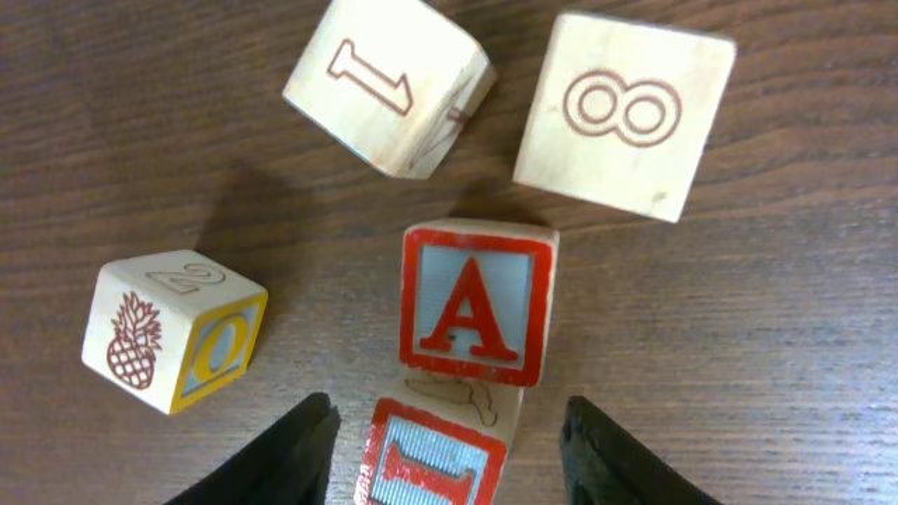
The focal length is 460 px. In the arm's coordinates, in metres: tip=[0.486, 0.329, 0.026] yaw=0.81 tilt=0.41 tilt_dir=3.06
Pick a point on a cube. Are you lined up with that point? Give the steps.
Cube: at (474, 303)
Spot straight below the gripper: (443, 417)
Error right in the image ≈ 0.006 m
Error up in the image ≈ 0.025 m
Image right, in the arm's axes = (cos(yaw), sin(yaw)) = (cos(0.81), sin(0.81)) = (0.689, 0.724)
Image up, in the arm's axes = (-sin(yaw), cos(yaw)) = (-0.724, 0.689)
Move = error right × image right + error up × image up = 0.006 × (0.689, 0.724) + 0.025 × (-0.724, 0.689) = (-0.014, 0.022) m
Target = tip + move = (0.486, 0.329) + (-0.014, 0.022) = (0.472, 0.351) m
Length of the move = √((-0.014)² + 0.022²) = 0.026 m
Lined up (within 0.02 m)? 0.026 ≥ 0.02, so no
